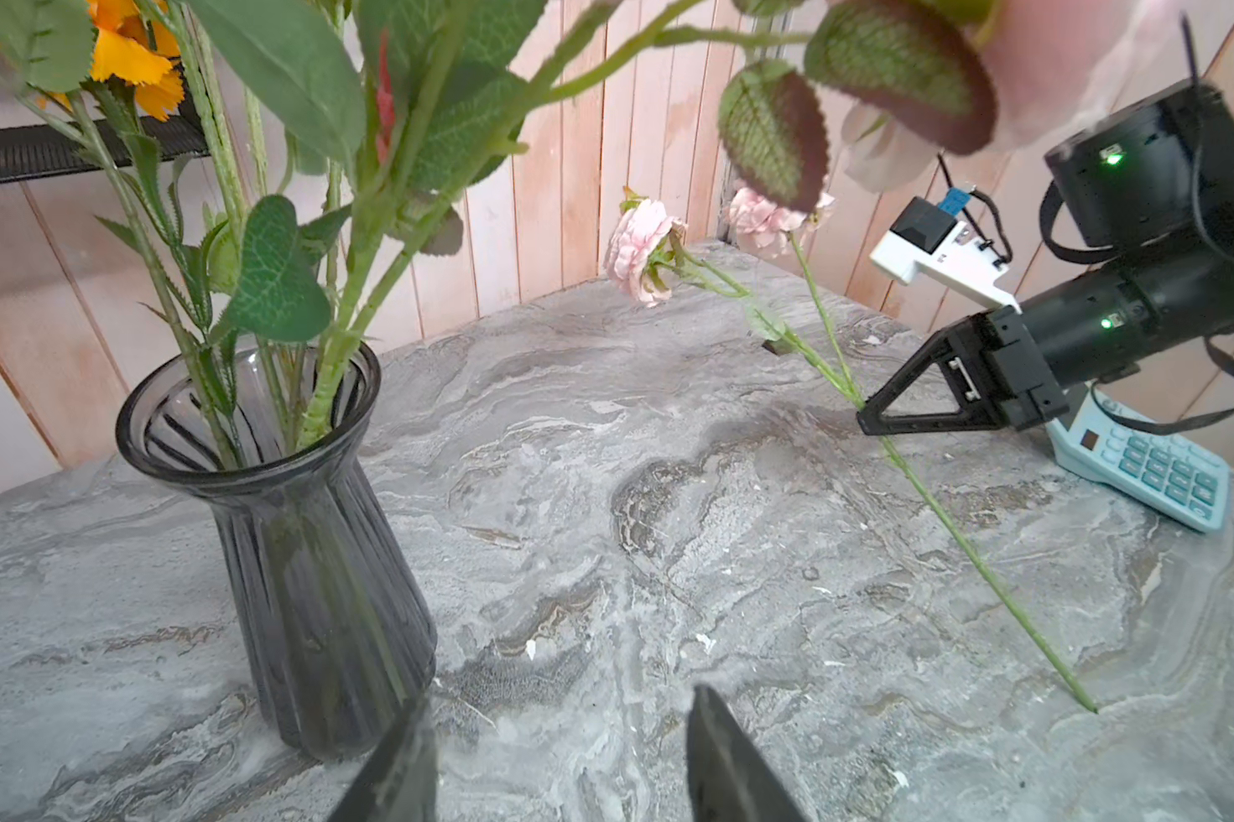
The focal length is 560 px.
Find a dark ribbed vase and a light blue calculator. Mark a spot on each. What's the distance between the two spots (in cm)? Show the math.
Dark ribbed vase: at (337, 626), depth ≈ 27.0 cm
Light blue calculator: at (1171, 473), depth ≈ 47.7 cm
Offset in the image plane ≈ 62.6 cm
Depth offset = 47.7 - 27.0 = 20.7 cm
Total distance = √(offset in the image plane² + depth offset²) = √(62.6² + 20.7²) = 65.9 cm
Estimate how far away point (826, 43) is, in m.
0.101
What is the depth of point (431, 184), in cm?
13.1
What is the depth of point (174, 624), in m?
0.382
